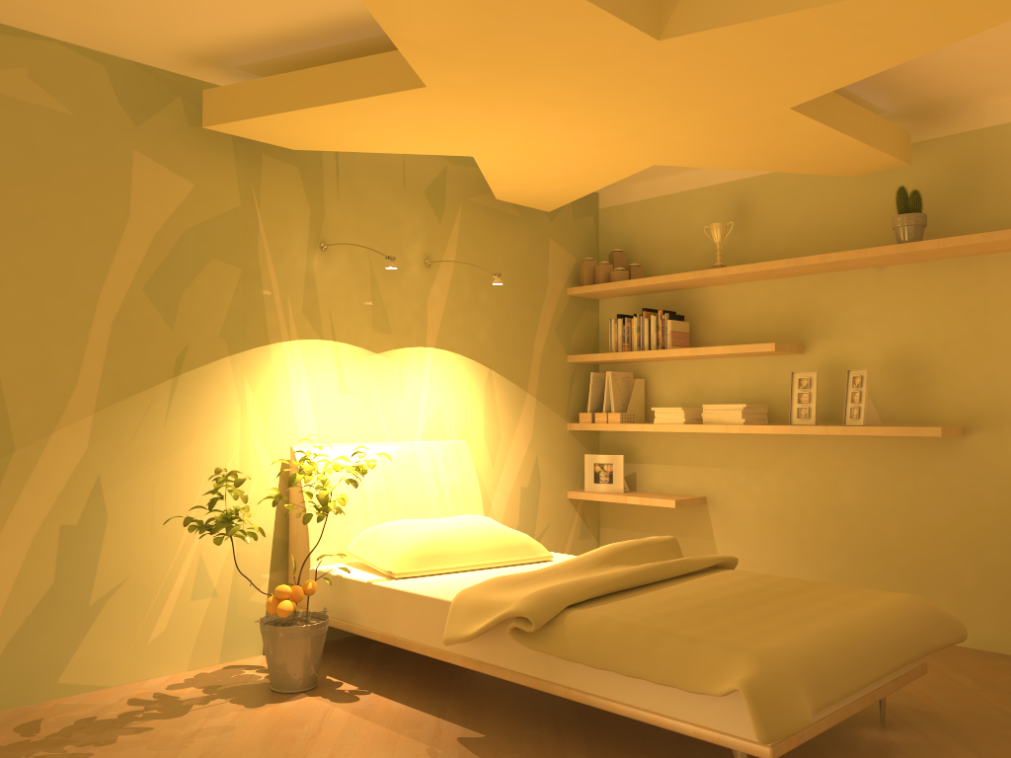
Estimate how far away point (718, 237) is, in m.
4.612
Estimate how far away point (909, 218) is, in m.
3.854
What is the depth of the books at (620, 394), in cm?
505.5
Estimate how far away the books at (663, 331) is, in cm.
484.4
